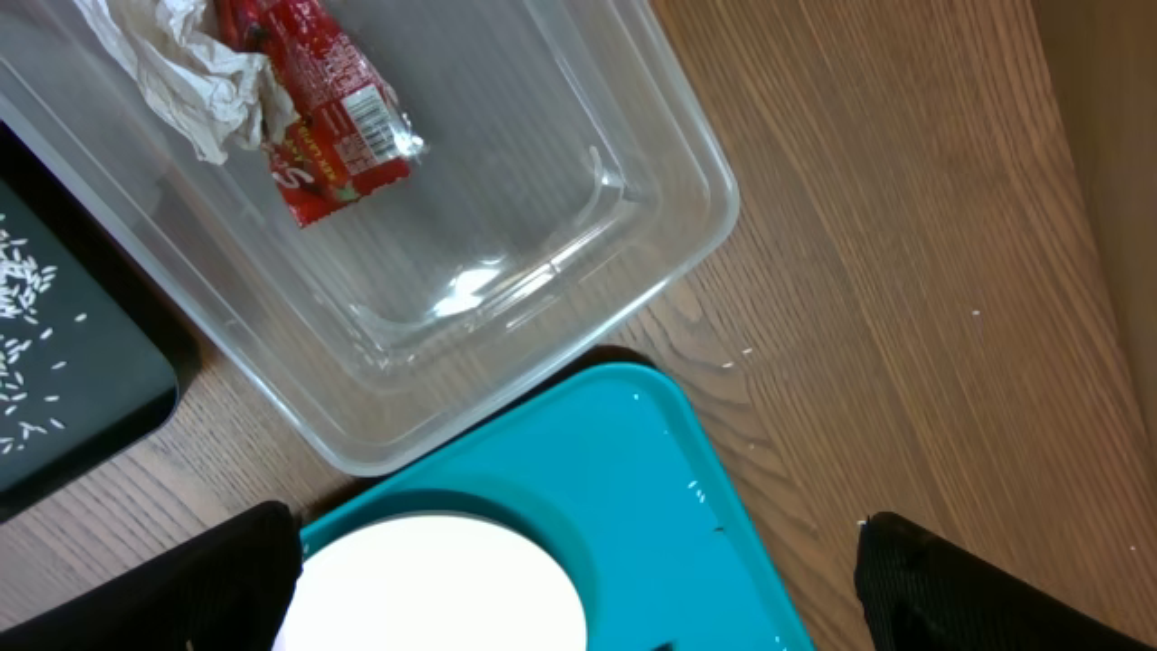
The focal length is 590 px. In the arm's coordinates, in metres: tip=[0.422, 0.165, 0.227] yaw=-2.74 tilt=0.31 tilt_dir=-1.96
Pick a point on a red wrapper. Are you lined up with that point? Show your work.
Red wrapper: at (344, 154)
Where the gripper would land: (484, 288)
Error right in the image ≈ -0.062 m
Error up in the image ≈ 0.067 m
Image right, in the arm's axes = (cos(yaw), sin(yaw)) = (cos(-2.74), sin(-2.74)) = (-0.920, -0.391)
Image up, in the arm's axes = (-sin(yaw), cos(yaw)) = (0.391, -0.920)
Move = error right × image right + error up × image up = -0.062 × (-0.920, -0.391) + 0.067 × (0.391, -0.920) = (0.083, -0.037) m
Target = tip + move = (0.422, 0.165) + (0.083, -0.037) = (0.505, 0.128) m
Length of the move = √(0.083² + (-0.037)²) = 0.091 m
Lined up (within 0.02 m)? 0.091 ≥ 0.02, so no
